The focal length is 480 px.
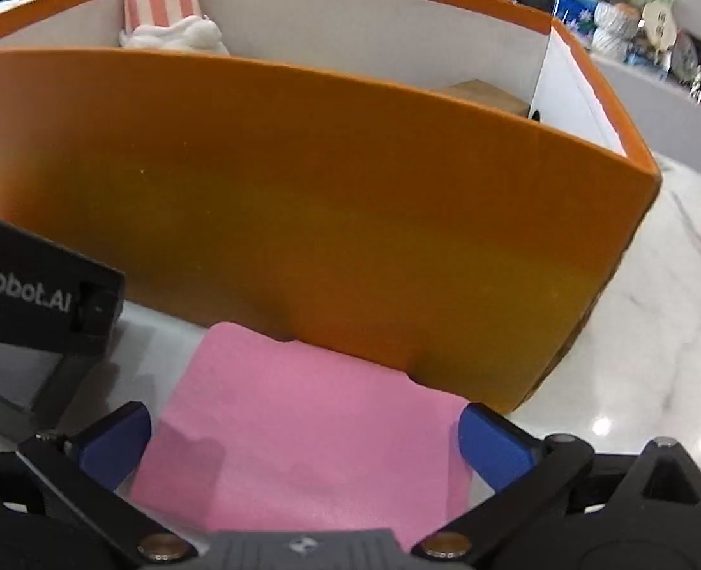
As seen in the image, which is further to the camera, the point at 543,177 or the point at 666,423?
the point at 666,423

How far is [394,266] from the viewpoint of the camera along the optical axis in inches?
5.64

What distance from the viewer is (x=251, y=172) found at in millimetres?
133

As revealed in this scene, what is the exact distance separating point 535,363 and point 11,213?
0.740 ft

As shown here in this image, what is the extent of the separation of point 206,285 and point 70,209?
0.064m

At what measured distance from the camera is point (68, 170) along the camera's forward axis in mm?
150

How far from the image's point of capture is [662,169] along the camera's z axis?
1.227 feet

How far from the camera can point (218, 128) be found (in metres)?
0.126

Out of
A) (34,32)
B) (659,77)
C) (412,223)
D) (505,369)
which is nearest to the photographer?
(412,223)

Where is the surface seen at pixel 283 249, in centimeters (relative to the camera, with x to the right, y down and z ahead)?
(-2.1, -1.1, 15.0)

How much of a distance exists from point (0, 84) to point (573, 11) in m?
1.569

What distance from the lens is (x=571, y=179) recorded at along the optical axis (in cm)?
10.7

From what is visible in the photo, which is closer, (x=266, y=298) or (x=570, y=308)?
(x=570, y=308)

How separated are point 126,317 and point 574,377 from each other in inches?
7.60

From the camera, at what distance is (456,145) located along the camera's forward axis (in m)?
0.113

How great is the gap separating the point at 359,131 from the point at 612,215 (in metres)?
0.069

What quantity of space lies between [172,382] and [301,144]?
99 millimetres

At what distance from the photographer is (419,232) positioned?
0.133 m

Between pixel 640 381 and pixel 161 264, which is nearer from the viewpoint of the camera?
pixel 161 264

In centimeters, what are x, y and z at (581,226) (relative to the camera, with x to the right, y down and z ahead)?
(6.1, -1.5, 11.6)

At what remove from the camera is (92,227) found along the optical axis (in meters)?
0.167

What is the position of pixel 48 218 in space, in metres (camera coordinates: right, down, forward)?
(-0.126, -0.029, 0.172)

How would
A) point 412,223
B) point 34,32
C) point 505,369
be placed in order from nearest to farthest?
1. point 412,223
2. point 505,369
3. point 34,32
